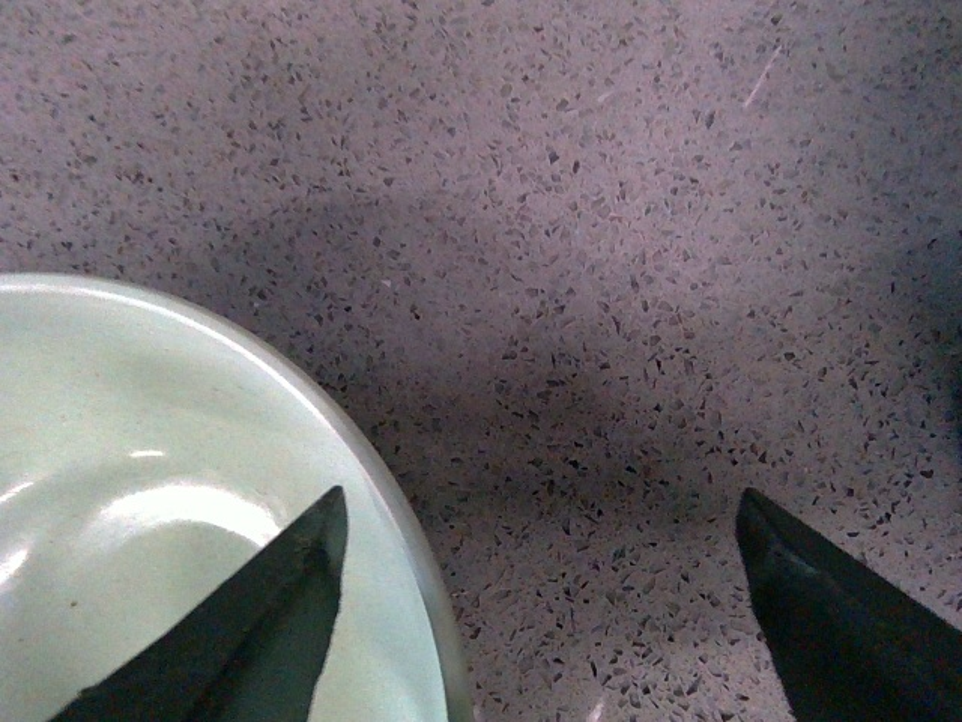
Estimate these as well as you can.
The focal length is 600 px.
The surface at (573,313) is 0.0 inches above the counter.
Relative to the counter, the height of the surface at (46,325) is 2.0 inches.
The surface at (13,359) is 1.8 inches above the counter.
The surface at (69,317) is 2.1 inches above the counter.
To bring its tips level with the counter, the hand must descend 1.2 inches.
